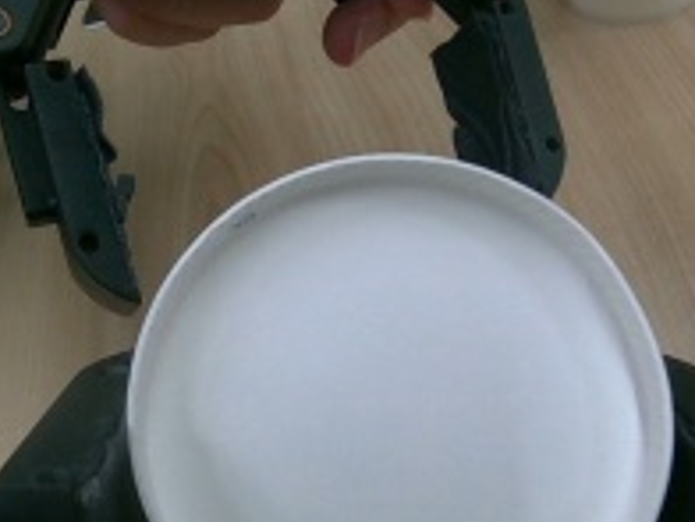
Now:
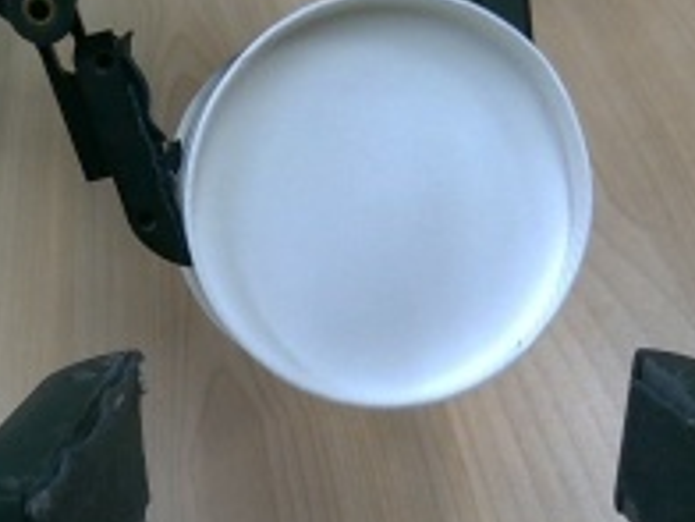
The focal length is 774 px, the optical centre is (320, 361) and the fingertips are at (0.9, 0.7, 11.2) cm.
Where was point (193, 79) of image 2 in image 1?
[217, 153]
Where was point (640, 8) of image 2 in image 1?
[634, 90]
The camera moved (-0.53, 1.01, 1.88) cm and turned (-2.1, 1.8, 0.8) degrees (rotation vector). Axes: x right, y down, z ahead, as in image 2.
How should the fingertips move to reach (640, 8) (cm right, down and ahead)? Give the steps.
In image 1: (634, 90)
Lens distortion: small
With the camera's turn undone = (634, 90) rotated by (2.1, -1.8, -0.8) degrees = (606, 57)
Parallax in y = 57 - 8 = 49 px
Pixels from centre = 57 - 361 = -304 px
Depth = (focal length * move down - pixels from centre * move ahead) / parallax = (774 * 1.01 - (-304) * 1.88) / 49 = (781.74 - (-571.52)) / 49 = 1353.26 / 49 = 27.6 cm
Right of the camera = (x - centre x) * depth / focal length = (640 - 320) * 27.6 / 774 = 11.4 cm
Down from the camera = (y - centre y) * depth / focal length = (8 - 361) * 27.6 / 774 = -12.6 cm
Offset = (right, down, depth) - fingertips = (11.4, -12.6, 27.6) - (0.9, 0.7, 11.2) = (10.5, -13.3, 16.4) cm
If I closed now, would that point be between the fingertips? no
